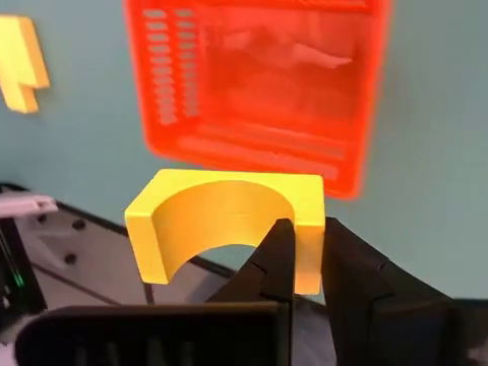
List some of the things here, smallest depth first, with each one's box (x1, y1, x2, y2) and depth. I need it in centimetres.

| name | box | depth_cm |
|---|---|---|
| yellow block | [125, 170, 325, 294] | 11.2 |
| orange plastic basket | [126, 0, 392, 198] | 24.3 |

